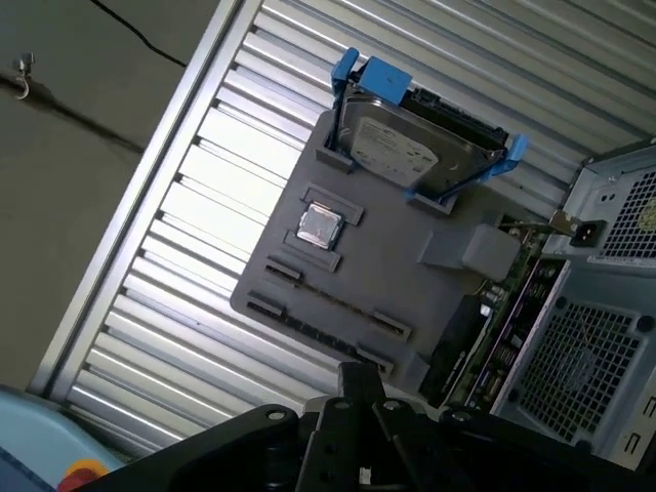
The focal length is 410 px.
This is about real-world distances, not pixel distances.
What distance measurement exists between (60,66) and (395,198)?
3.778ft

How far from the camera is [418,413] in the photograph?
10.8 centimetres

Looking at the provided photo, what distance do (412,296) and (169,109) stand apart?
0.287 m

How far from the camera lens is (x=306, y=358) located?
38.3cm

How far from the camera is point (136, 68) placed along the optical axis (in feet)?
3.578

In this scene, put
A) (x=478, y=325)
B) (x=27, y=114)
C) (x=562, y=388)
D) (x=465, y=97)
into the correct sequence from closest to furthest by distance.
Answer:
(x=562, y=388) < (x=478, y=325) < (x=465, y=97) < (x=27, y=114)

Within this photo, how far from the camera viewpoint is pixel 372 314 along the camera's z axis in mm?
374

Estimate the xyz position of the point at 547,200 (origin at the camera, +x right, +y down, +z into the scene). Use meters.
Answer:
(0.211, -0.048, 0.388)

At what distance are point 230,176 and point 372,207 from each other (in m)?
0.136

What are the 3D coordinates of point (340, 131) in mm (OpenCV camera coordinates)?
(9, -91, 309)

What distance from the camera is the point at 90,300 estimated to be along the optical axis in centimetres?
38.2

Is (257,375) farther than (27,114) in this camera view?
No

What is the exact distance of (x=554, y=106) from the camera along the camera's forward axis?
387 mm

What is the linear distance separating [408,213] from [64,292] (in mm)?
1110

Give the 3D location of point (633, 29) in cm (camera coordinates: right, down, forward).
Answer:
(29.4, -21.3, 38.6)

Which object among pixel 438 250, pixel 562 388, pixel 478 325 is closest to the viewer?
pixel 562 388

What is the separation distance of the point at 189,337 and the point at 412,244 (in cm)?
22.7

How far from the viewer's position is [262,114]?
381mm

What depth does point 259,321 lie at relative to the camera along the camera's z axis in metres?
0.372

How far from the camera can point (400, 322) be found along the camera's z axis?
1.238 ft

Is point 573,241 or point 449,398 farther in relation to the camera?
point 573,241

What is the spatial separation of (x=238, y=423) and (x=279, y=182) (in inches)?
11.78
